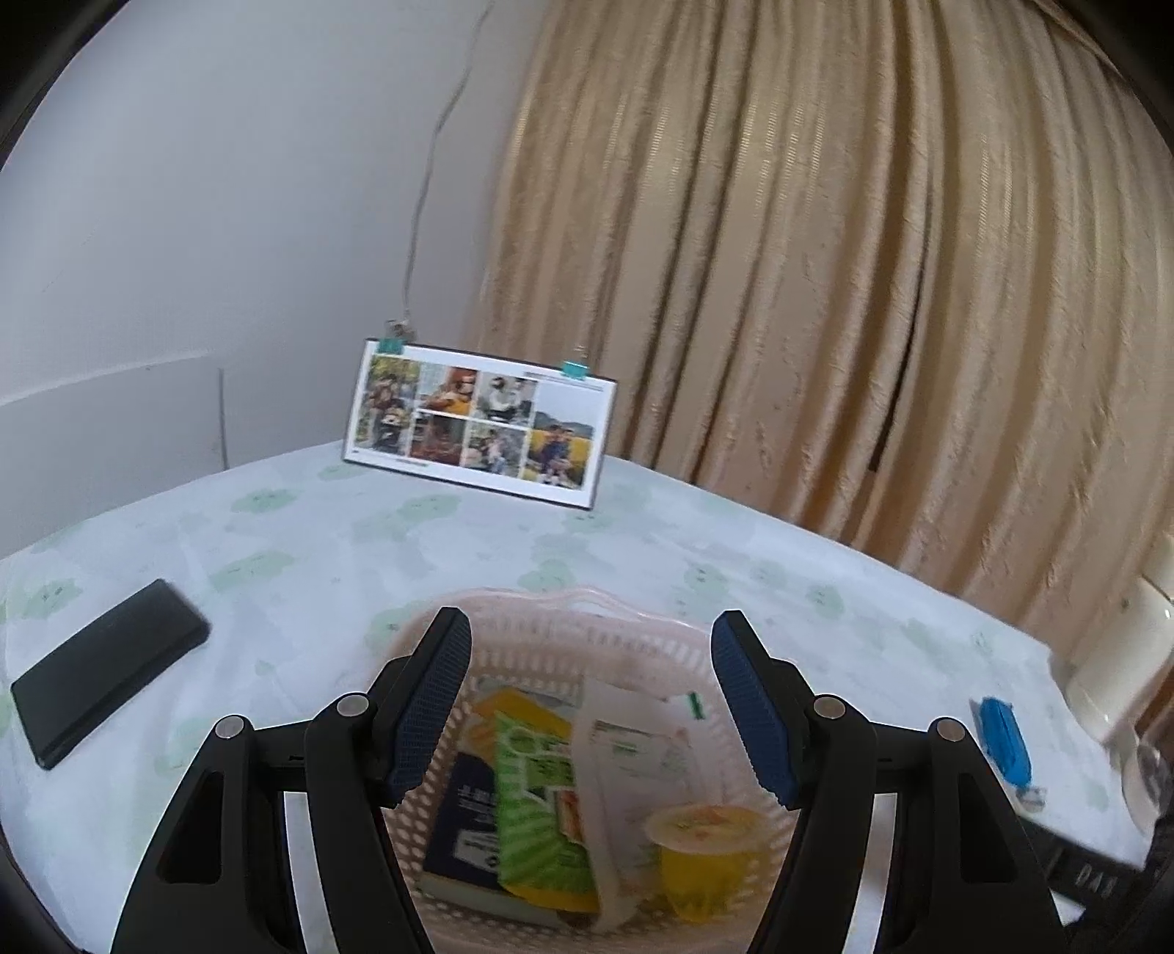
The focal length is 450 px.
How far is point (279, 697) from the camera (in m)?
0.182
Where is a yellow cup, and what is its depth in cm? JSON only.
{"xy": [696, 855], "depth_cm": 11.6}
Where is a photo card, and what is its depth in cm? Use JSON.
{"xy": [480, 420], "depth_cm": 46.4}
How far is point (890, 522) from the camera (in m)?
0.795
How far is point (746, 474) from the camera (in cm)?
95.3
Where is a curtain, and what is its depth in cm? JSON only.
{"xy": [808, 257], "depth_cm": 76.7}
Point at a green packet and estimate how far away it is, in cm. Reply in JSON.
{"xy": [540, 795], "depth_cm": 13.3}
